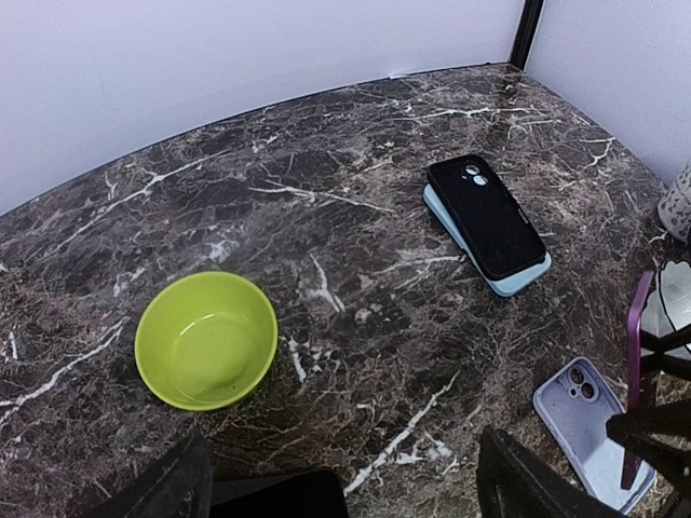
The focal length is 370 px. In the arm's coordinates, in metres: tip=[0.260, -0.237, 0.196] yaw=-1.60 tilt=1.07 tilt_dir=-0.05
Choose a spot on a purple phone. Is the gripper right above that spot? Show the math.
Purple phone: at (632, 463)
Where the gripper would land: (333, 486)
Gap right in the picture: about 0.201 m
Gap up in the picture: about -0.021 m, ignoring height (the point only appears above the landing spot because of the viewpoint)
Picture right, in the arm's axes = (cos(yaw), sin(yaw)) = (cos(-1.60), sin(-1.60)) = (-0.029, -1.000)
Picture up, in the arm's axes = (-sin(yaw), cos(yaw)) = (1.000, -0.029)
Move = gap right * picture right + gap up * picture up = 0.201 * (-0.029, -1.000) + (-0.021) * (1.000, -0.029) = (-0.027, -0.200) m
New position = tip + move = (0.260, -0.237) + (-0.027, -0.200) = (0.233, -0.437) m
Length of the move = sqrt((-0.027)^2 + (-0.200)^2) = 0.202 m
Lined up (within 0.02 m)? 0.202 >= 0.02, so no
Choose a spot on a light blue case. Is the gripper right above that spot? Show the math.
Light blue case: at (512, 285)
Where the gripper would land: (333, 486)
Gap right in the picture: about 0.172 m
Gap up in the picture: about 0.168 m
Picture right, in the arm's axes = (cos(yaw), sin(yaw)) = (cos(-1.60), sin(-1.60)) = (-0.029, -1.000)
Picture up, in the arm's axes = (-sin(yaw), cos(yaw)) = (1.000, -0.029)
Move = gap right * picture right + gap up * picture up = 0.172 * (-0.029, -1.000) + 0.168 * (1.000, -0.029) = (0.163, -0.177) m
New position = tip + move = (0.260, -0.237) + (0.163, -0.177) = (0.423, -0.414) m
Length of the move = sqrt(0.163^2 + (-0.177)^2) = 0.241 m
Lined up (within 0.02 m)? 0.241 >= 0.02, so no
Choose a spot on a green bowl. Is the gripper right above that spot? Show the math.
Green bowl: at (207, 334)
Where the gripper would land: (333, 486)
Gap right in the picture: about -0.107 m
Gap up in the picture: about 0.119 m
Picture right, in the arm's axes = (cos(yaw), sin(yaw)) = (cos(-1.60), sin(-1.60)) = (-0.029, -1.000)
Picture up, in the arm's axes = (-sin(yaw), cos(yaw)) = (1.000, -0.029)
Move = gap right * picture right + gap up * picture up = -0.107 * (-0.029, -1.000) + 0.119 * (1.000, -0.029) = (0.122, 0.104) m
New position = tip + move = (0.260, -0.237) + (0.122, 0.104) = (0.382, -0.133) m
Length of the move = sqrt(0.122^2 + 0.104^2) = 0.160 m
Lined up (within 0.02 m)? 0.160 >= 0.02, so no
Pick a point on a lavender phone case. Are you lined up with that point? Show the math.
Lavender phone case: at (574, 416)
Where the gripper would land: (333, 486)
Gap right in the picture: about 0.212 m
Gap up in the picture: about 0.036 m
Picture right, in the arm's axes = (cos(yaw), sin(yaw)) = (cos(-1.60), sin(-1.60)) = (-0.029, -1.000)
Picture up, in the arm's axes = (-sin(yaw), cos(yaw)) = (1.000, -0.029)
Move = gap right * picture right + gap up * picture up = 0.212 * (-0.029, -1.000) + 0.036 * (1.000, -0.029) = (0.030, -0.213) m
New position = tip + move = (0.260, -0.237) + (0.030, -0.213) = (0.290, -0.450) m
Length of the move = sqrt(0.030^2 + (-0.213)^2) = 0.215 m
Lined up (within 0.02 m)? 0.215 >= 0.02, so no
